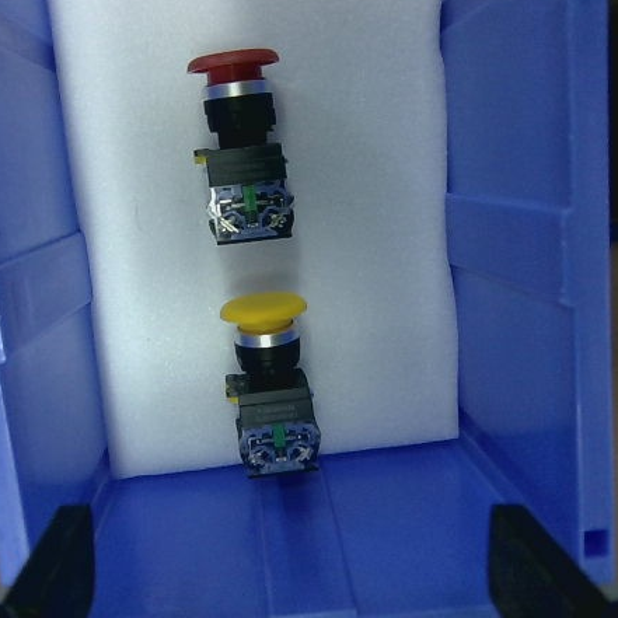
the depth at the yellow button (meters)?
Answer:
Around 0.275 meters.
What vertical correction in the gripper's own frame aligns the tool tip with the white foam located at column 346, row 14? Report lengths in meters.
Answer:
Up 0.160 meters.
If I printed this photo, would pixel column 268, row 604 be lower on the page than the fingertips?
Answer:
Yes.
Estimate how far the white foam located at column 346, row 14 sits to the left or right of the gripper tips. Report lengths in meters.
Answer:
Right 0.030 meters.
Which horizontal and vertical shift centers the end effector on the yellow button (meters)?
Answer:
Left 0.008 meters, up 0.032 meters.
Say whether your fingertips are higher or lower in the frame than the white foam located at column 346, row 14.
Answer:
Lower.
